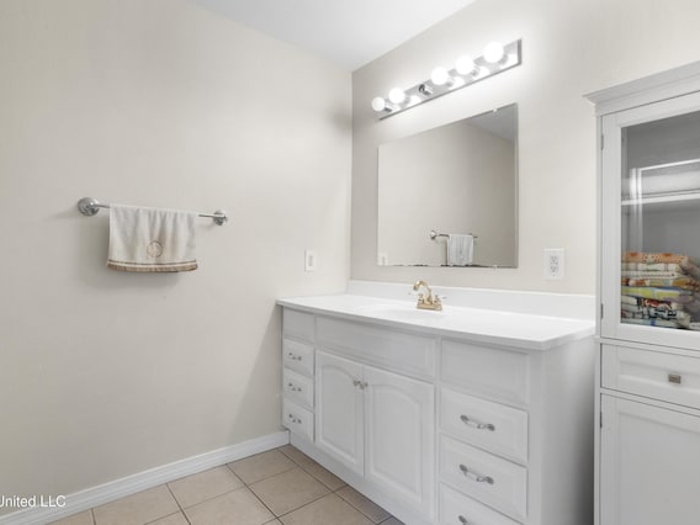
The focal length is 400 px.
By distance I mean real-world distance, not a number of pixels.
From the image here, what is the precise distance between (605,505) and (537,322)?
596 millimetres

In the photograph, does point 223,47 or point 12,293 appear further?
point 223,47

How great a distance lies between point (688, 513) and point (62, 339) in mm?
2144

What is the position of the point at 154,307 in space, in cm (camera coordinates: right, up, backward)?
(-90, -21, -186)

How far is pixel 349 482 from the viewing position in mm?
1856

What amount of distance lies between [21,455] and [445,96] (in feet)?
7.98

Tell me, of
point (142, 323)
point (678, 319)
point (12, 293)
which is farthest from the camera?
point (142, 323)

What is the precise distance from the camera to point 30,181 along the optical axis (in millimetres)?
1565

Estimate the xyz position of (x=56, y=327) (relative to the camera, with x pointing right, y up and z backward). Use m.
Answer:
(-1.18, -0.26, -1.62)

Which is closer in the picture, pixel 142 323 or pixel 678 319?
pixel 678 319

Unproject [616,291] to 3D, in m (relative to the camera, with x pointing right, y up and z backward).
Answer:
(0.77, -0.08, -1.16)

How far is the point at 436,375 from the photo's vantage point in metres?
1.38

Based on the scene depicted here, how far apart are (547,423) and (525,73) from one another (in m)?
1.43

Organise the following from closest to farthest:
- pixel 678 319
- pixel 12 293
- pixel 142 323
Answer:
pixel 678 319 → pixel 12 293 → pixel 142 323

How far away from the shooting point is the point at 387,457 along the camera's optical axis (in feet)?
5.12

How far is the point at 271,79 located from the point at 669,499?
2.39 metres

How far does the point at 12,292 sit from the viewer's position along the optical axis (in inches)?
60.7

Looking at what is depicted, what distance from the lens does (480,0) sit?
6.22ft

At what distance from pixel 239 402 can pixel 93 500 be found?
27.7 inches

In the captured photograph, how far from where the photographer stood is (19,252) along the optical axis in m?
1.55

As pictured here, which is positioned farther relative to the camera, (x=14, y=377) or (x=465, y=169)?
(x=465, y=169)

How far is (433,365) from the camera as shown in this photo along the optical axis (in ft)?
4.56

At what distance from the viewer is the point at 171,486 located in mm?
1854
